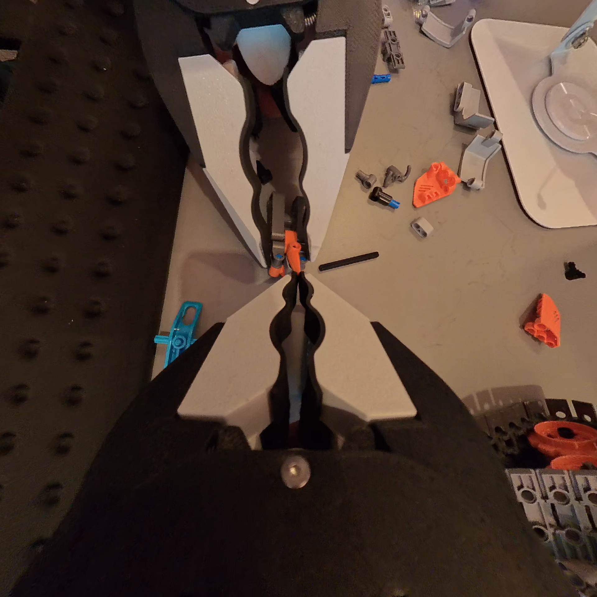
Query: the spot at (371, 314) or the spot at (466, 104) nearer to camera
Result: the spot at (371, 314)
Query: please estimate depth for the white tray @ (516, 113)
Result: 23.9 centimetres
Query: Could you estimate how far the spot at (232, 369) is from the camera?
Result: 7.5 centimetres
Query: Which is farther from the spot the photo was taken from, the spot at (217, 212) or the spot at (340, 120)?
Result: the spot at (217, 212)
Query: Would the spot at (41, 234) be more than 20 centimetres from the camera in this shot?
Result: no
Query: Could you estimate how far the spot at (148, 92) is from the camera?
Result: 15.9 centimetres
